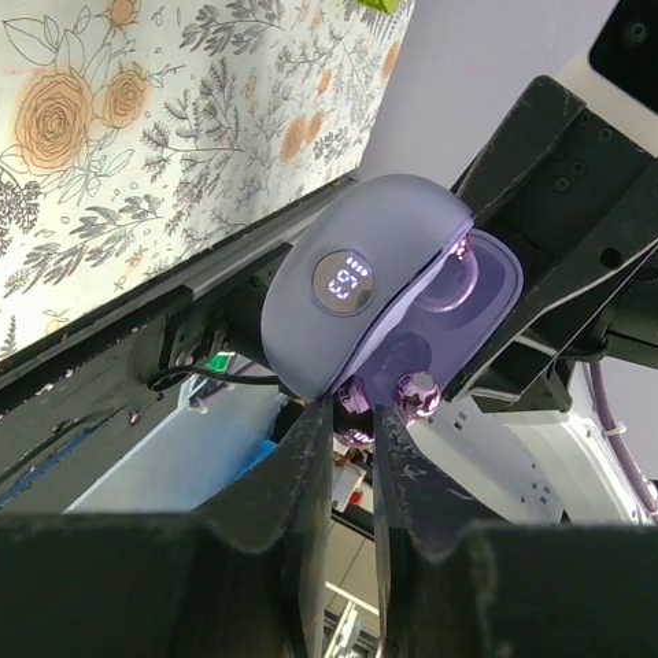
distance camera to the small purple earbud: 149 mm
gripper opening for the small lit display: 15 mm
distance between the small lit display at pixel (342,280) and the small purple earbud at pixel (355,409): 33 mm
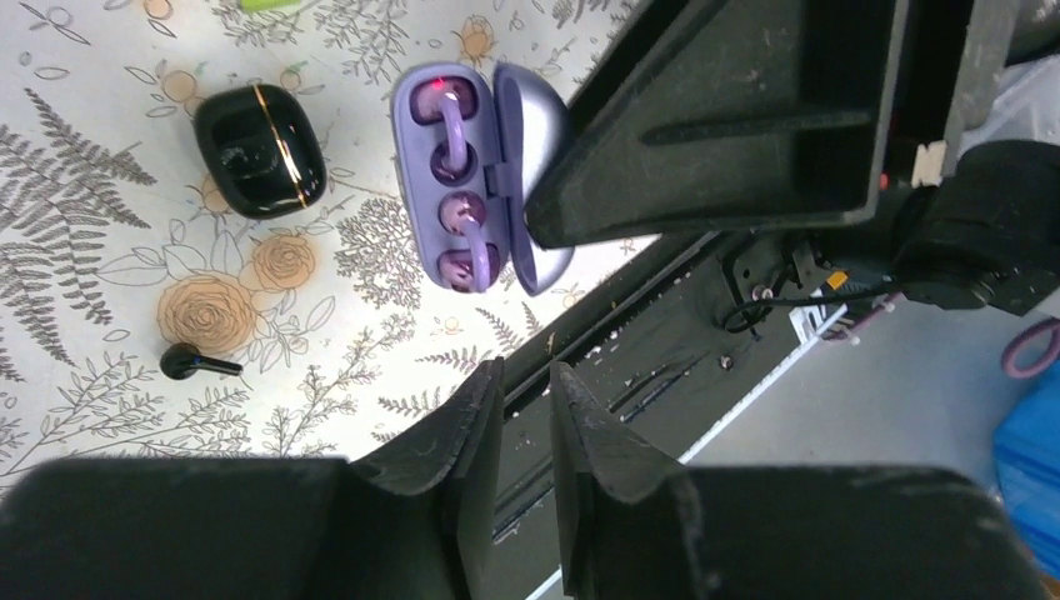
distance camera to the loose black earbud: 231 mm
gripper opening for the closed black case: 43 mm
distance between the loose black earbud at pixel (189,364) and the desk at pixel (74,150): 95 mm
